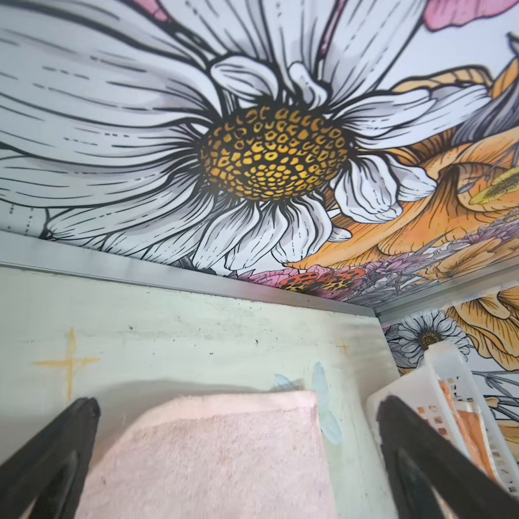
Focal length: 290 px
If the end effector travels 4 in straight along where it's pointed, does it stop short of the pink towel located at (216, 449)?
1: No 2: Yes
1
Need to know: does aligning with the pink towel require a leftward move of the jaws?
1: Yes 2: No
1
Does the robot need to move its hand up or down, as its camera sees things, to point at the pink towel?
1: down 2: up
1
